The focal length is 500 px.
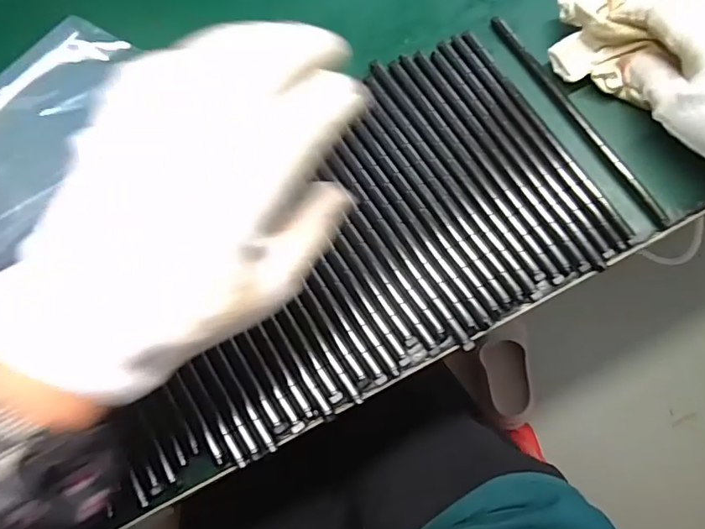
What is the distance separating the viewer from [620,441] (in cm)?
101.6

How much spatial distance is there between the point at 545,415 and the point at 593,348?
192mm

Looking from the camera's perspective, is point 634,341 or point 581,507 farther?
point 634,341

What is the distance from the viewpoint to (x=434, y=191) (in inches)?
11.51

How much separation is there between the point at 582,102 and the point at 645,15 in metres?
0.062

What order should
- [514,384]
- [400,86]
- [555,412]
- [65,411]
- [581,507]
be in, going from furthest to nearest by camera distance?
[555,412], [514,384], [581,507], [400,86], [65,411]

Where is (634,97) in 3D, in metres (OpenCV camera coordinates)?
(0.177, -0.104, 0.282)

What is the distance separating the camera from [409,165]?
0.299 m

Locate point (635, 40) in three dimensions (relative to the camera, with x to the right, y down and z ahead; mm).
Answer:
(169, -134, 265)

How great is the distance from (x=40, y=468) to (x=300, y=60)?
15.7 cm

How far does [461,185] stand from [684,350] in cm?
86.4

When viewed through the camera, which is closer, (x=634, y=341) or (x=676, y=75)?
(x=676, y=75)

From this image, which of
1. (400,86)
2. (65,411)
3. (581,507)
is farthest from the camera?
(581,507)

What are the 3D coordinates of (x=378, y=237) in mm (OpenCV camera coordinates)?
(17, -17, 292)

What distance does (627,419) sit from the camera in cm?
100.5

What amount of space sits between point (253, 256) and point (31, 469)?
8.7 centimetres

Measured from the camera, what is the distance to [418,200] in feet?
0.959

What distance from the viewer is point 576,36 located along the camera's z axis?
289mm

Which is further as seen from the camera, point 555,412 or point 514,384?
point 555,412

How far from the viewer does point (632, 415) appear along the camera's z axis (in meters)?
0.998

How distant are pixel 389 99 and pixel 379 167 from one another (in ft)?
0.158

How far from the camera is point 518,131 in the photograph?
0.293 m

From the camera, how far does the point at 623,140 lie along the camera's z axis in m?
0.289
